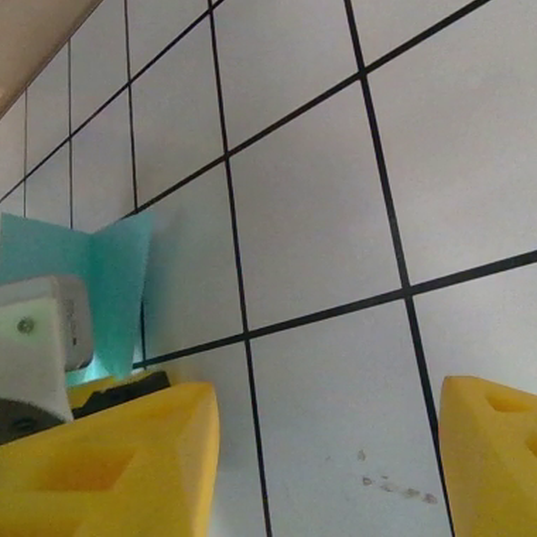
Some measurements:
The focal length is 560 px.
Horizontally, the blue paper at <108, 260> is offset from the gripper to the left.
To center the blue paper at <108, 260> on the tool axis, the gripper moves 14.1 cm to the left and 13.0 cm down.
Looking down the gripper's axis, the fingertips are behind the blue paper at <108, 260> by 25.1 cm.
